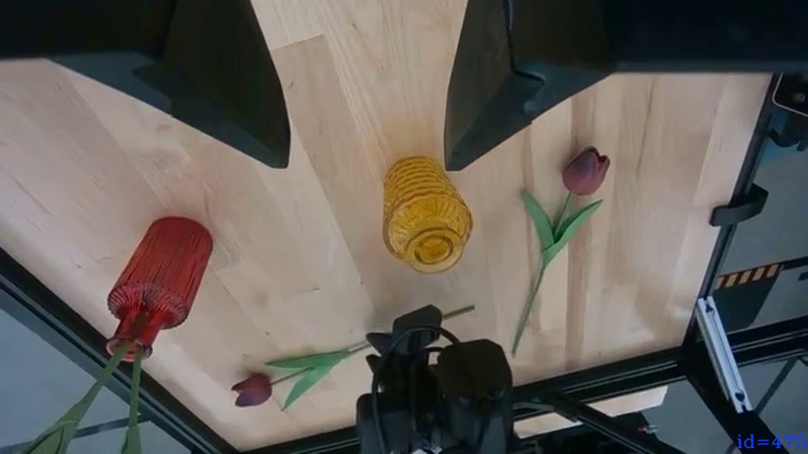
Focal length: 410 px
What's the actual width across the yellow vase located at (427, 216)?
Approx. 68 mm
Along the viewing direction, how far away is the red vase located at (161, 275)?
Approx. 322 mm
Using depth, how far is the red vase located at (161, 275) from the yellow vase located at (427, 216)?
Approx. 216 mm
